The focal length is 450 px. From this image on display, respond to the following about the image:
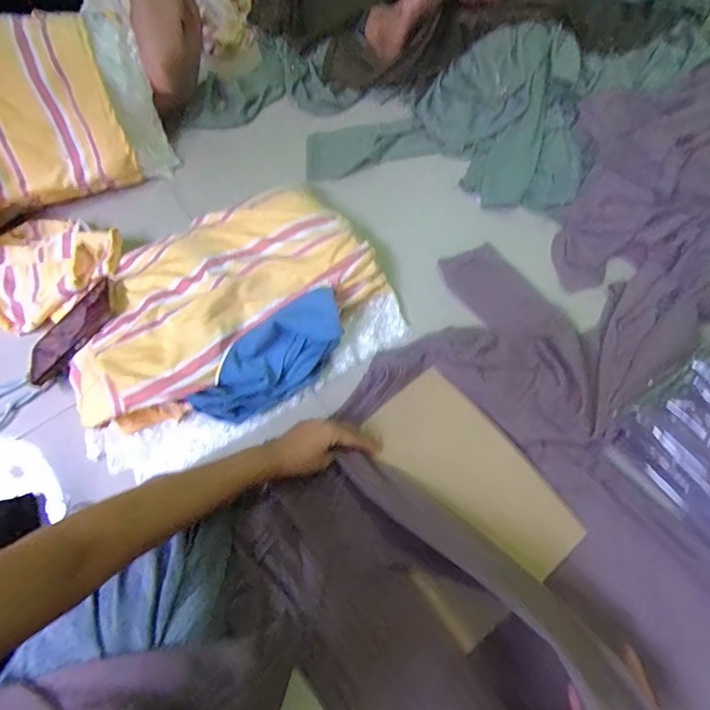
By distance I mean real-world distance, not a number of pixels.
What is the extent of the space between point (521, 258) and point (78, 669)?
726 millimetres

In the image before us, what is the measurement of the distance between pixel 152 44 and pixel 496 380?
2.520ft

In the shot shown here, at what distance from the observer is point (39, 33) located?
2.303 ft

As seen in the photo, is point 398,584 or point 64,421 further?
point 64,421

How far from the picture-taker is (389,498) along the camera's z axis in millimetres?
544

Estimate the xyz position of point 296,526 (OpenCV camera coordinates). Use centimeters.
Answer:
(-6.8, 20.1, 52.9)

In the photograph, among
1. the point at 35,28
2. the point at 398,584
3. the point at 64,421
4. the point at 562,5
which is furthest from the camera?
the point at 562,5

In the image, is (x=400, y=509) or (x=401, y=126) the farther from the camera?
(x=401, y=126)

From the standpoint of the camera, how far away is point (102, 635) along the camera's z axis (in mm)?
390

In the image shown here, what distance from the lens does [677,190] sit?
2.142 ft

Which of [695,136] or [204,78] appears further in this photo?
[204,78]

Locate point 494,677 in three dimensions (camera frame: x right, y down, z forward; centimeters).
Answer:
(14.6, 33.9, 47.4)

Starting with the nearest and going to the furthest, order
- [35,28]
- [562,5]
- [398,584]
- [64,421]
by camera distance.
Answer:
1. [398,584]
2. [64,421]
3. [35,28]
4. [562,5]

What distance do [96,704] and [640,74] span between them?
1.108m

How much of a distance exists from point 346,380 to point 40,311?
17.88 inches

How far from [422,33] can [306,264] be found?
19.36 inches

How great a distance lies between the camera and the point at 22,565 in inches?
11.60

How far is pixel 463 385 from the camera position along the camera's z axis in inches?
23.52

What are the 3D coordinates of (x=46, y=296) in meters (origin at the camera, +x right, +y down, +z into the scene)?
(-0.452, -0.086, 0.662)

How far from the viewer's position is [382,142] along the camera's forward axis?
31.42 inches

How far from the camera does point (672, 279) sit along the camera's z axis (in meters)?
0.624

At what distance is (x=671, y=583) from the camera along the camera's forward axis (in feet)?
1.651

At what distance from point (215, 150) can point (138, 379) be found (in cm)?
49.7
